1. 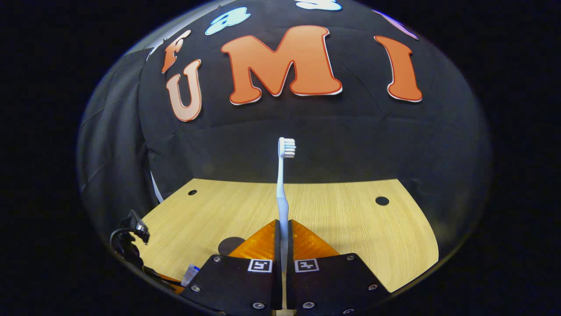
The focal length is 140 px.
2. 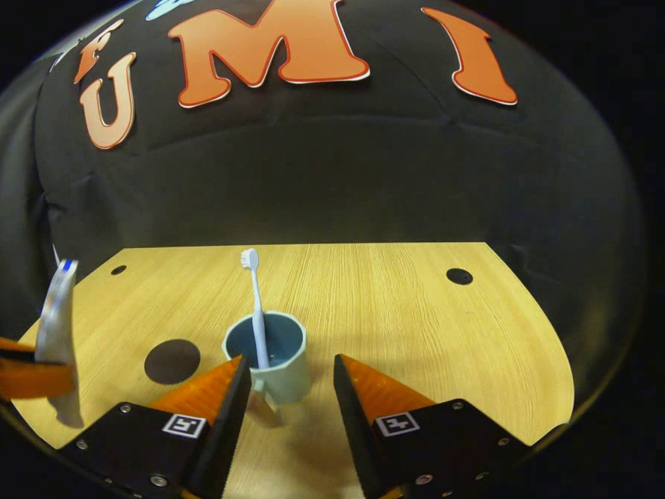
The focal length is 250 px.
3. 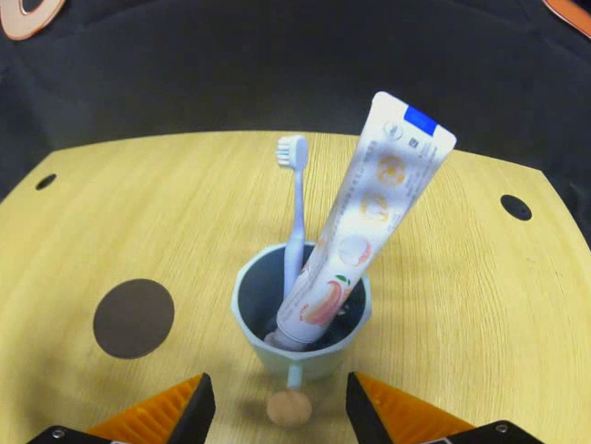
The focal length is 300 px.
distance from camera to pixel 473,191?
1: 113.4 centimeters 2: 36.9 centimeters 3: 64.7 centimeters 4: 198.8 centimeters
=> 2
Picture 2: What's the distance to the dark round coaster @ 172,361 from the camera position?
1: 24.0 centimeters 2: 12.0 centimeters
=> 1
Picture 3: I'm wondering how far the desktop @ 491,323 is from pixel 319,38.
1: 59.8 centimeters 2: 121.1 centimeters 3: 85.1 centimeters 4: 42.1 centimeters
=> 4
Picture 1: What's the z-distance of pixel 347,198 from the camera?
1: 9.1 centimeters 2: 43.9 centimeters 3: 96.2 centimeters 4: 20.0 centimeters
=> 2
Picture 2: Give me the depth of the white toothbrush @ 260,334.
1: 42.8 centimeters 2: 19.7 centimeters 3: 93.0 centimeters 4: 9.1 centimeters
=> 2
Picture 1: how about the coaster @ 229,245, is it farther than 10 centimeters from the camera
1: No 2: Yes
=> 2
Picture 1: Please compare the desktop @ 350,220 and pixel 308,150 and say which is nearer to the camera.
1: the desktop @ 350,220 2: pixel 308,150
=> 1
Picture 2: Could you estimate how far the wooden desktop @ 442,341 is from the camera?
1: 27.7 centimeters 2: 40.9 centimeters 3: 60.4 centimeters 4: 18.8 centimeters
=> 1
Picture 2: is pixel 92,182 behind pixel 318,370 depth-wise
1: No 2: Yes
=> 2
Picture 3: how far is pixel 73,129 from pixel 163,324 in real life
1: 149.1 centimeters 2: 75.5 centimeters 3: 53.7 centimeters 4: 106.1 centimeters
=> 3
